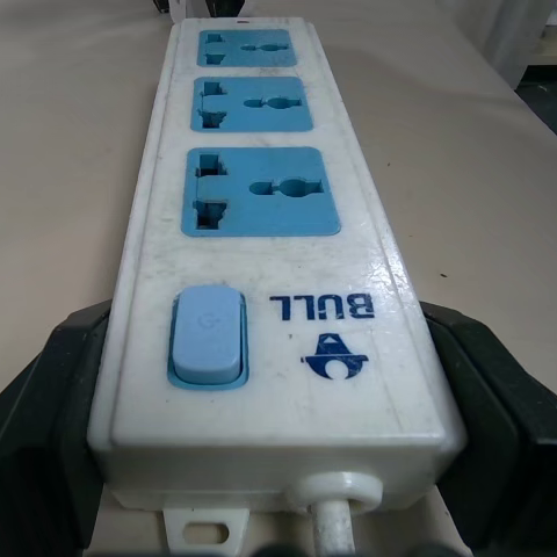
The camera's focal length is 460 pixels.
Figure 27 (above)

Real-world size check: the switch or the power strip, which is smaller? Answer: switch
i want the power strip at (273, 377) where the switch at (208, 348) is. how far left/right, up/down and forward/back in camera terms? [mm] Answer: left: 10; up: 5; forward: 0
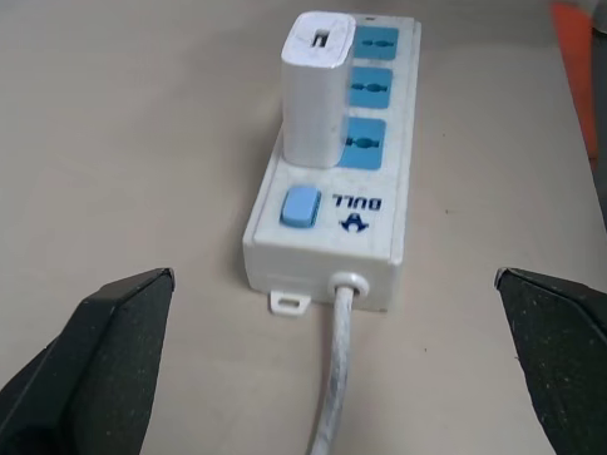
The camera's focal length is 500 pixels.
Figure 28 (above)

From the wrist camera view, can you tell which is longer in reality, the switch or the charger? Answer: charger
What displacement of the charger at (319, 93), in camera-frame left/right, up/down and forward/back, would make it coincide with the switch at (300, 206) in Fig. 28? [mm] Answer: left: 6; down: 37; forward: 10
